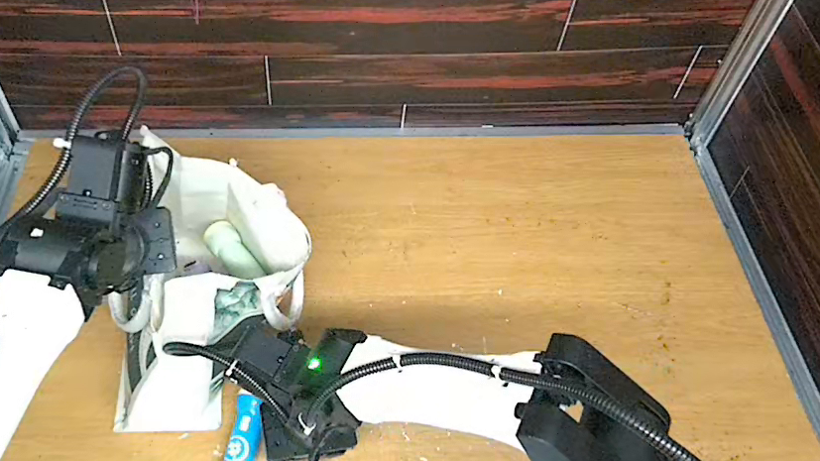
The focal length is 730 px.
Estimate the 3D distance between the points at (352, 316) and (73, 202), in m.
0.495
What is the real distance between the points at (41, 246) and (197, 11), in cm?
59.6
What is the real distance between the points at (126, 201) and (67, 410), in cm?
39.9
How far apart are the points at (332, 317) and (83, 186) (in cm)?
48.0
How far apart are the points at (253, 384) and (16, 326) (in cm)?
26.9
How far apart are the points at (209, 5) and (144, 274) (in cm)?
48.0
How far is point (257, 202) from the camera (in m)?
0.866
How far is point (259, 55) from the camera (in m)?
1.107
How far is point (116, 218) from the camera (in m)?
0.612
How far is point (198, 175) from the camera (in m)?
0.860
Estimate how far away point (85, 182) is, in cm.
59.7
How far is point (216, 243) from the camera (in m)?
0.960
